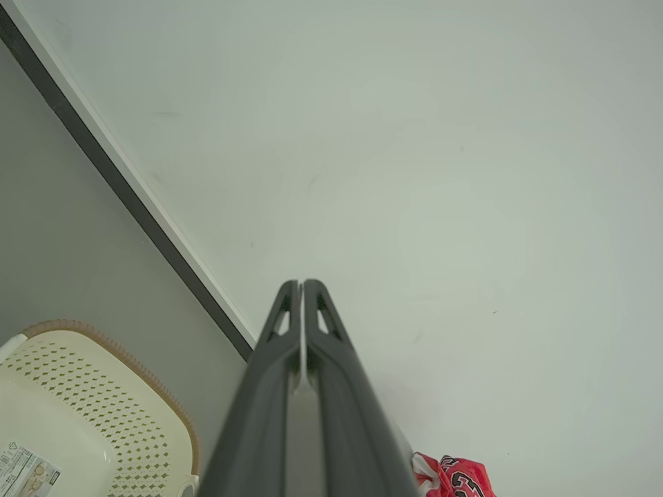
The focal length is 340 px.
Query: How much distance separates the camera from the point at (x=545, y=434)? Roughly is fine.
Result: Somewhere near 92 cm.
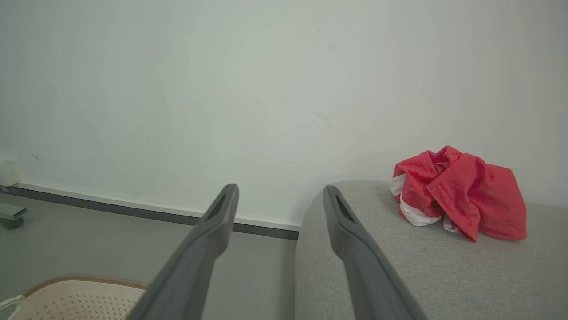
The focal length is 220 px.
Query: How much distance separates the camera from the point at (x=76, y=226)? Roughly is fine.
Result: Somewhere near 68 cm.
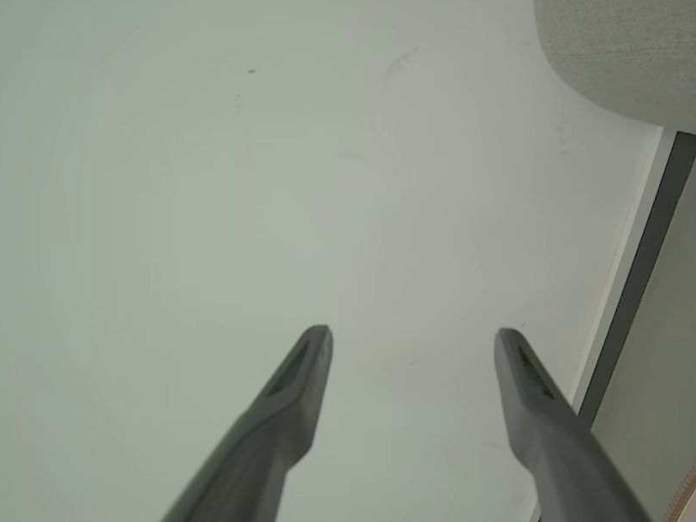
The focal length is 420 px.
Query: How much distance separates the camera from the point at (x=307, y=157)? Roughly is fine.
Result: Somewhere near 56 cm.
